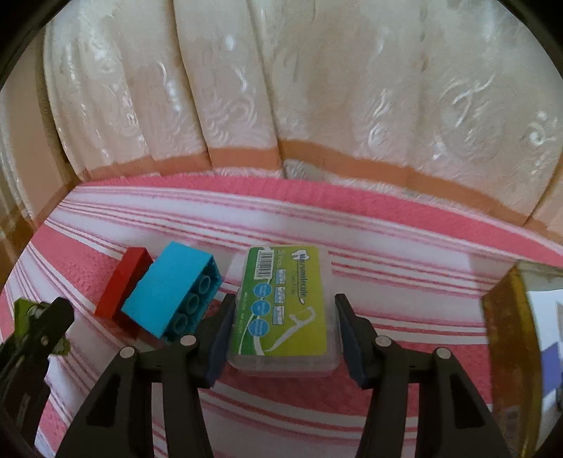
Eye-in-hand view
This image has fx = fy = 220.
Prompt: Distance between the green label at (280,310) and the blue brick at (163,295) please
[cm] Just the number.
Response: 7.2

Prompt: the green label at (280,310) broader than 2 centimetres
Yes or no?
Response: yes

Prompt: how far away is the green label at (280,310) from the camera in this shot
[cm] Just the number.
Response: 10.1

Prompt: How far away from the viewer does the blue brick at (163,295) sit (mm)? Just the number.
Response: 113

